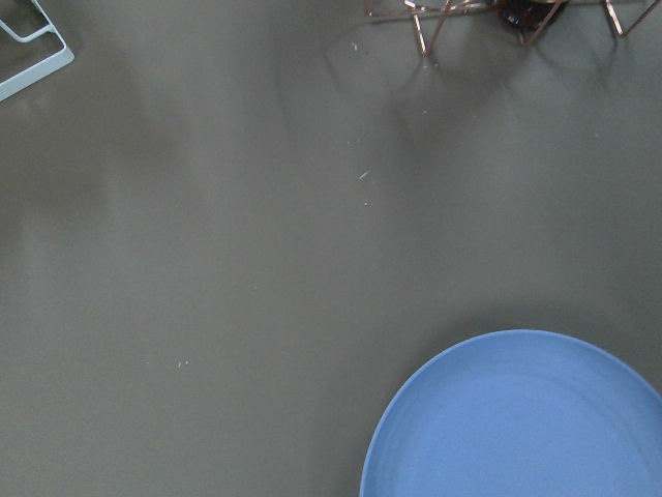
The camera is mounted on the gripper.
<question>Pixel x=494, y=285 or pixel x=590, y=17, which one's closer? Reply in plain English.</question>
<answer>Pretty sure it's pixel x=494, y=285.</answer>
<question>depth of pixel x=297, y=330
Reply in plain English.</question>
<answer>Its depth is about 34 cm.</answer>
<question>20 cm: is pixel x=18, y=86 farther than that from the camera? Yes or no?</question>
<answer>Yes</answer>
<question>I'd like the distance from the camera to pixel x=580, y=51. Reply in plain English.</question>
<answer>41 cm from the camera.</answer>
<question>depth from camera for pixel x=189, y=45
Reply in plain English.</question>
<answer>I'd estimate 39 cm.</answer>
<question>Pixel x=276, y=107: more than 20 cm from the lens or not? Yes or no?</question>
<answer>Yes</answer>
